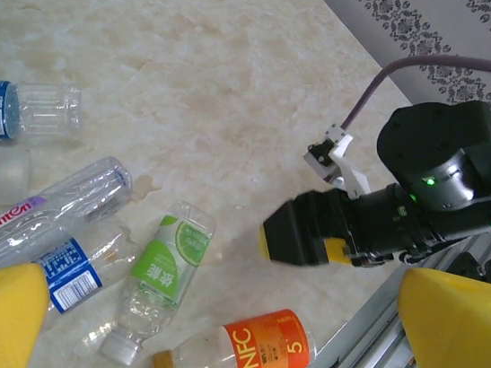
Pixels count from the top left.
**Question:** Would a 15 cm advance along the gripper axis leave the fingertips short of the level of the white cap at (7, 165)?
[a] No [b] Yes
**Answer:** [b]

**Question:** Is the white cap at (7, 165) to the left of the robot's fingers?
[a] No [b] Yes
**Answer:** [b]

